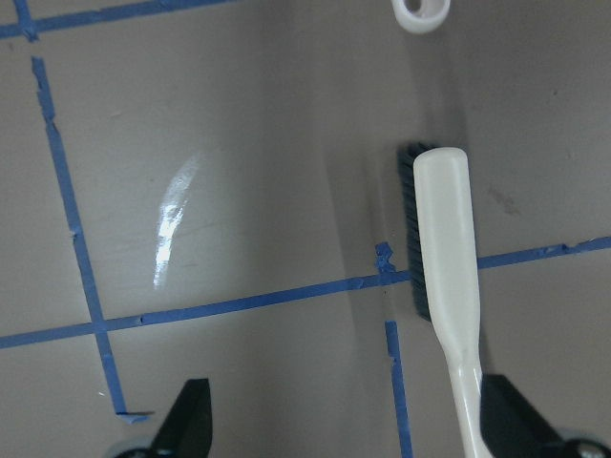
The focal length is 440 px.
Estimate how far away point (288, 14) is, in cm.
33.2
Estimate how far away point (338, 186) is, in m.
0.35
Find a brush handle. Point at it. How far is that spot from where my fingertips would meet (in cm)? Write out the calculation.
Where the fingertips would meet: pixel (342, 389), depth ≈ 16.0 cm
Brush handle: pixel (442, 186), depth ≈ 30.2 cm
Ahead = object depth − fingertip depth = 30.2 − 16.0 = 14.2 cm
Right of the fingertips ≈ 7.9 cm
Down from the fingertips ≈ -8.8 cm
Total distance = √(ahead² + right² + down²) = √(14.2² + 7.9² + (-8.8)²) = 18.5 cm
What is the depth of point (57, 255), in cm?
35.6
